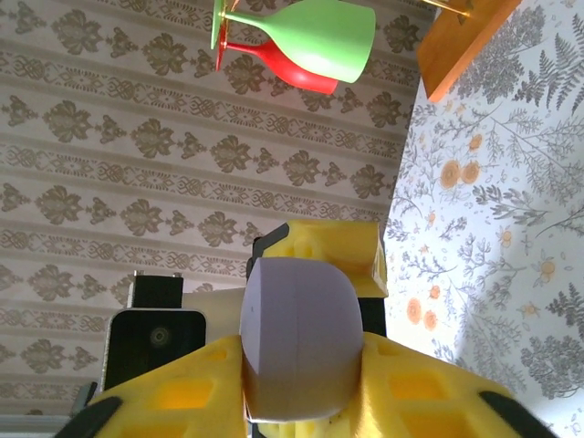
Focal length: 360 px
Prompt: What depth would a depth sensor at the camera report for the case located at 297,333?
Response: 0.076 meters

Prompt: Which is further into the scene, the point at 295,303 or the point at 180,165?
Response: the point at 180,165

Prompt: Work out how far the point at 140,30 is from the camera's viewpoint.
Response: 0.583 meters

